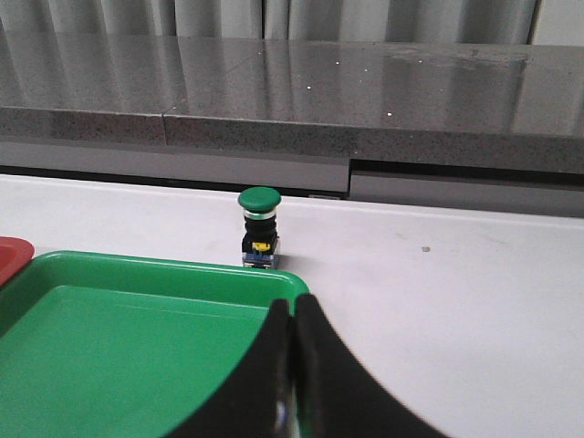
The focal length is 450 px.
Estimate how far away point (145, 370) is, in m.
0.323
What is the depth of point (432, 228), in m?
0.495
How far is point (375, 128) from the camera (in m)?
0.496
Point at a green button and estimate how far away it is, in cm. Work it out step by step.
Position in the image: (258, 200)
Opposite edges: (238, 199), (280, 199)
Size in pixels = 280 - 238 = 42 px
Real size ≈ 3.7 cm
Distance from the camera = focal length * real size / size in pixels = 450 * 3.7 / 42 = 39.6 cm
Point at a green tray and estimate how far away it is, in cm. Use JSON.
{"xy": [119, 344], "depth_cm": 34.6}
